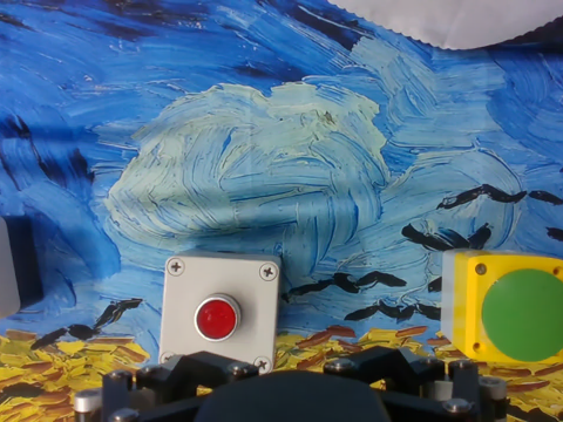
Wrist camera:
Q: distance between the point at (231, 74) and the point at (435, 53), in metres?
0.164
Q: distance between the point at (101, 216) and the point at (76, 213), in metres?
0.019
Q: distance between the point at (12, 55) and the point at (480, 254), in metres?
0.386
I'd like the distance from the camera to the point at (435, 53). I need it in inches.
16.5
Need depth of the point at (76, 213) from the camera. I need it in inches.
16.7
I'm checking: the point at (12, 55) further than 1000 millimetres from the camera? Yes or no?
no
